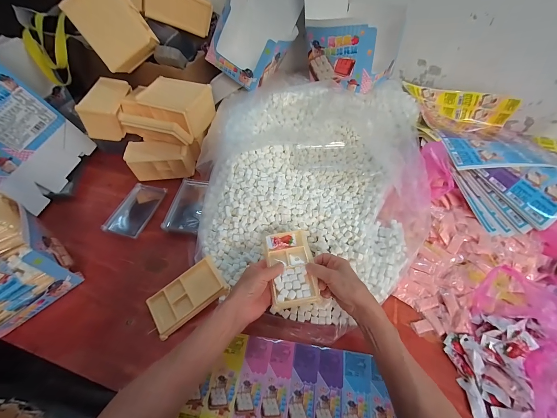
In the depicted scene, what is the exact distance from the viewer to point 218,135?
21.66 inches

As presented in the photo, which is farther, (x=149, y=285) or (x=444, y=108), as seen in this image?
(x=444, y=108)

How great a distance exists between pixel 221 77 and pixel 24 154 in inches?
19.48

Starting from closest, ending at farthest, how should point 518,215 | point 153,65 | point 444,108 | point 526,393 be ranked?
1. point 526,393
2. point 518,215
3. point 153,65
4. point 444,108

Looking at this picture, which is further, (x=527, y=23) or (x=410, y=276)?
(x=527, y=23)

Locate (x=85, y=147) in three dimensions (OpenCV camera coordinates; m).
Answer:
(-0.503, -0.161, 0.631)

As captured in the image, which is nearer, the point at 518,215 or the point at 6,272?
the point at 6,272

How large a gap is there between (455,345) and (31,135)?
0.95m

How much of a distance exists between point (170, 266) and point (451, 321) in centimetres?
53.4

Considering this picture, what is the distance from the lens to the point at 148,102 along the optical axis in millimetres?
562

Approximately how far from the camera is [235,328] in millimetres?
344

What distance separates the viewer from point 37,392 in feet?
2.52

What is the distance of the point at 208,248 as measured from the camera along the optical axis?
492mm

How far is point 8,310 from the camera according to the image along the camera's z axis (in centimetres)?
40.4

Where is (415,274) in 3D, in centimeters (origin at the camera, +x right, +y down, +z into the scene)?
(26.6, 12.6, 47.1)

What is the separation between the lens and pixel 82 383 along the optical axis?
86.4 centimetres

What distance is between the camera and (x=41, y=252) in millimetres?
386

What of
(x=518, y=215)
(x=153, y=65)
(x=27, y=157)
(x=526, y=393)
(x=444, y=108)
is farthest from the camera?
(x=444, y=108)

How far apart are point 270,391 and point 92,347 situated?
308 mm

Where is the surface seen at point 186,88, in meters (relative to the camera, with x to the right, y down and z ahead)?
(-0.216, -0.283, 0.568)

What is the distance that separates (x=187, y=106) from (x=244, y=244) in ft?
1.10

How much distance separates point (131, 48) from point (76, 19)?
0.393ft

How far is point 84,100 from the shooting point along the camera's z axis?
0.55 m
